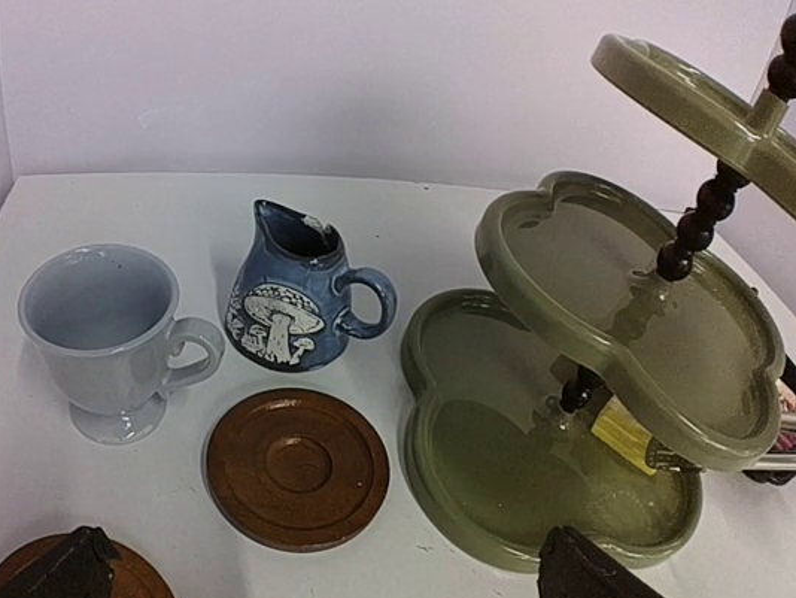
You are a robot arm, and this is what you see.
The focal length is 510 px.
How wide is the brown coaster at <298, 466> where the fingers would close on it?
10.8 cm.
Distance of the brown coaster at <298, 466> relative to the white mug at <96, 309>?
15.5 cm.
